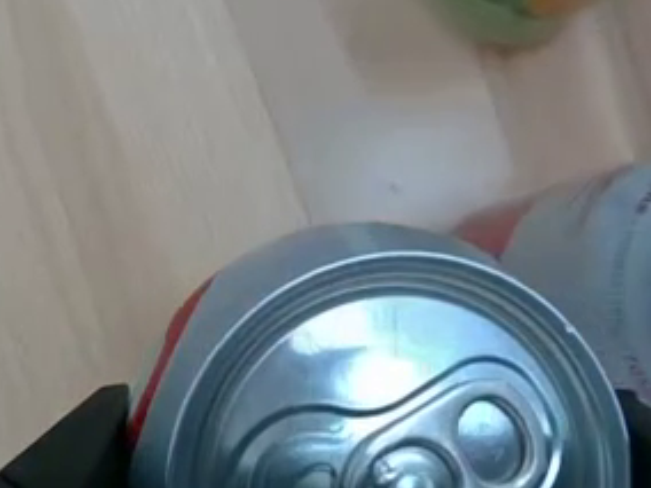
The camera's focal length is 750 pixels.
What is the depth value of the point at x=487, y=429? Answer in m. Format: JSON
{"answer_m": 0.09}
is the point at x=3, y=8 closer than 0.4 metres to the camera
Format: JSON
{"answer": true}
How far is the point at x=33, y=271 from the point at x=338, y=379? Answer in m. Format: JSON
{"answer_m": 0.13}
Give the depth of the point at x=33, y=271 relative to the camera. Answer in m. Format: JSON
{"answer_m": 0.20}
